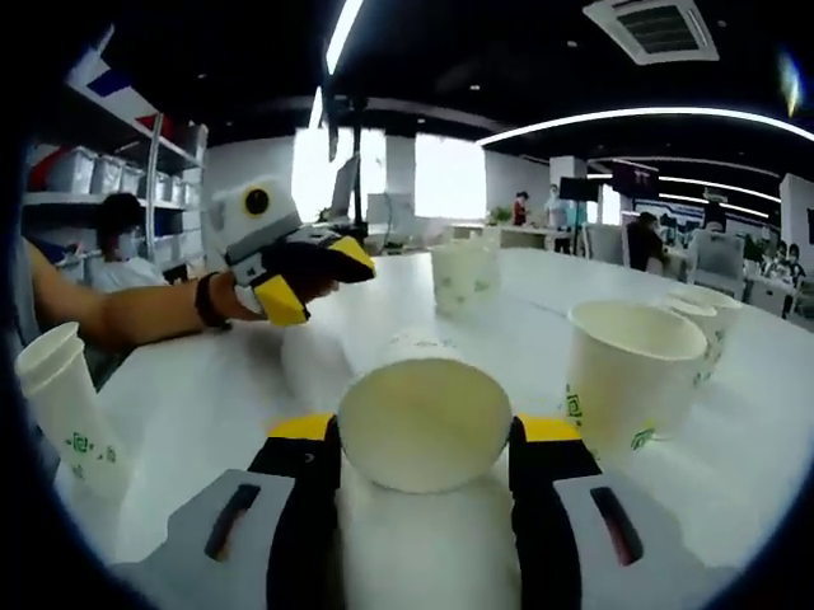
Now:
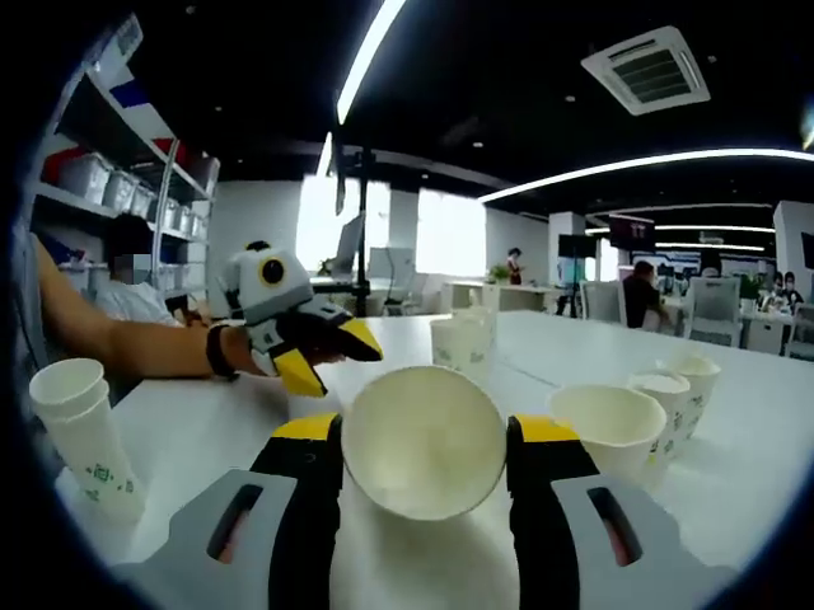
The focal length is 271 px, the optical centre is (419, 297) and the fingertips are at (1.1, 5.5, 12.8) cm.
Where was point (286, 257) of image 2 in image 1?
[272, 186]
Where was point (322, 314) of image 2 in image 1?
[310, 240]
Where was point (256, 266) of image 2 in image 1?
[239, 199]
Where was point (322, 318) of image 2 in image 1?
[310, 244]
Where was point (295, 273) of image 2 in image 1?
[282, 203]
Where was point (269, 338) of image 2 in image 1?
[252, 271]
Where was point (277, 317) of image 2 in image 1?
[263, 250]
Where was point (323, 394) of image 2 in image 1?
[306, 318]
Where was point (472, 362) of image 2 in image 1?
[476, 291]
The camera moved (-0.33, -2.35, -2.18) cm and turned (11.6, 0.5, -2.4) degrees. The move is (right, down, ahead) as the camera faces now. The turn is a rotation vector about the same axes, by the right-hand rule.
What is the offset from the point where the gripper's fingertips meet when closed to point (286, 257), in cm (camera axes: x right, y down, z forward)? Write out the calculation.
Same point in image 1: (272, 186)
Lens distortion: too large to triangulate
Estimated depth ≈ 23.7 cm
Right of the camera ≈ -12.9 cm
Down from the camera ≈ -3.9 cm
Offset = (right, down, depth) - fingertips = (-12.9, -3.9, 23.7) - (1.1, 5.5, 12.8) = (-14.0, -9.4, 10.9) cm
Is that point where the fingertips would close? no
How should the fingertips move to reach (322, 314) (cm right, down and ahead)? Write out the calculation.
Same point in image 1: (310, 240)
Lens distortion: too large to triangulate
Estimated depth ≈ 23.9 cm
Right of the camera ≈ -9.0 cm
Down from the camera ≈ 1.6 cm
Offset = (right, down, depth) - fingertips = (-9.0, 1.6, 23.9) - (1.1, 5.5, 12.8) = (-10.1, -3.9, 11.1) cm
Is that point where the fingertips would close? no
